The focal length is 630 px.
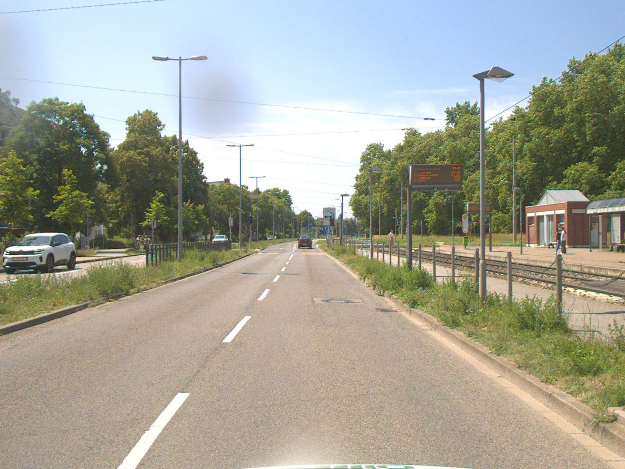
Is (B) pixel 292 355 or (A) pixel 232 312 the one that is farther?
(A) pixel 232 312

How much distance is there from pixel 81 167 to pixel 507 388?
55818 mm

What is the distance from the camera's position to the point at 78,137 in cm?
5807

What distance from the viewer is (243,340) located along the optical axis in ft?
30.8

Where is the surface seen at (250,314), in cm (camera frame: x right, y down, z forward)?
(-123, 151, 1252)

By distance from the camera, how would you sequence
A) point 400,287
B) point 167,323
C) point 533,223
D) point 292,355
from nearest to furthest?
point 292,355
point 167,323
point 400,287
point 533,223

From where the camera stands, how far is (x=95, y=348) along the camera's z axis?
859 centimetres

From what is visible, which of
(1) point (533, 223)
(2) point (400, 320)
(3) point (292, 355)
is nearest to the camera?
(3) point (292, 355)

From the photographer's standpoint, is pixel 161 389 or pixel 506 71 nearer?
pixel 161 389

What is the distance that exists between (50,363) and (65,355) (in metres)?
0.49

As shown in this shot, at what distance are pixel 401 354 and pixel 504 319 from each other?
6.67 ft

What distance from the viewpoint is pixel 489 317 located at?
9.87m

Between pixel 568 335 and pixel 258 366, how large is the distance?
3859mm

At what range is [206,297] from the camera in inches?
633

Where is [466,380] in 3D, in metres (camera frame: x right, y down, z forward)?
(1.66, 1.50, 6.76)

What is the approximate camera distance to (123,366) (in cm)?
746

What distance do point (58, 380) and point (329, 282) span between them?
1585 centimetres

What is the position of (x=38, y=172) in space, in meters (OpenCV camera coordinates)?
(-23.82, -5.09, 55.52)

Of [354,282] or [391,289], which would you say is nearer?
[391,289]

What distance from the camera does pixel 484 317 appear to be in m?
9.94

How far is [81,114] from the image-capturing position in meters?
59.1

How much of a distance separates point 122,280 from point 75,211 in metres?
33.7

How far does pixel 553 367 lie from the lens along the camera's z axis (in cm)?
643
